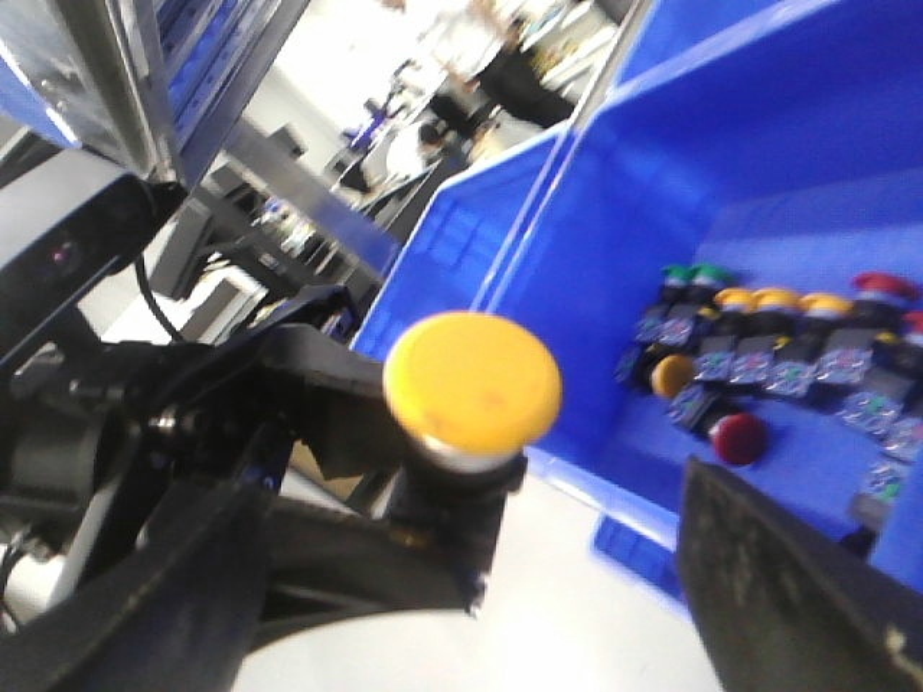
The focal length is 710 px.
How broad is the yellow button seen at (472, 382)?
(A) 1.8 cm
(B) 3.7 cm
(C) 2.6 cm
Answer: B
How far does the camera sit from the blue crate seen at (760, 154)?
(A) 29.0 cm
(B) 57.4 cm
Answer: B
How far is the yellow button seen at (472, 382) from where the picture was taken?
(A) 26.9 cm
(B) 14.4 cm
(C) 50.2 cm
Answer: B
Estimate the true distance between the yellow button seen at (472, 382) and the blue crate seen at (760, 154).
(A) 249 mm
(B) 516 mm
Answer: B
